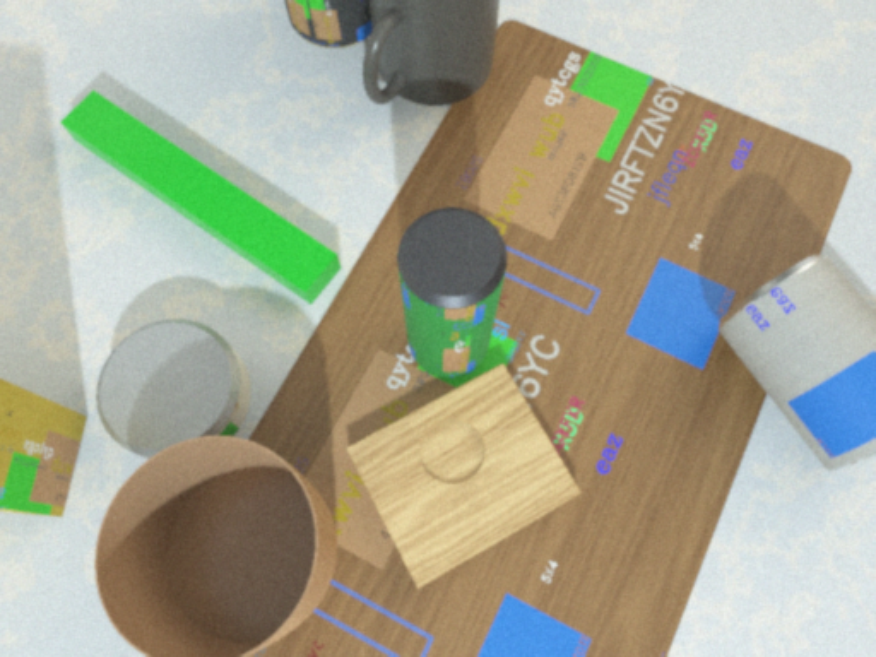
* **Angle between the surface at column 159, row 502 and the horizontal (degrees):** 88 degrees
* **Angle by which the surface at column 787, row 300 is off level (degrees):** 25 degrees
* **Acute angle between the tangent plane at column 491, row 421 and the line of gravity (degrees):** 90 degrees
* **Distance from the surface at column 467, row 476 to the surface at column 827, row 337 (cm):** 21cm
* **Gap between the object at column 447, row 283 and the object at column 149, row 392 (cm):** 10cm
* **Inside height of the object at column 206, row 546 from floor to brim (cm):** 9cm
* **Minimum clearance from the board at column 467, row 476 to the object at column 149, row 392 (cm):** 7cm
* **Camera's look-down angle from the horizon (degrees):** 71 degrees
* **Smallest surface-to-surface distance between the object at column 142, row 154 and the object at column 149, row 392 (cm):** 5cm
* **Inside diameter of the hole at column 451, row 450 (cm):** 4cm
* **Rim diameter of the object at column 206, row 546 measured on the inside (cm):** 10cm
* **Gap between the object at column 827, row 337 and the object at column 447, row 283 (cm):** 14cm
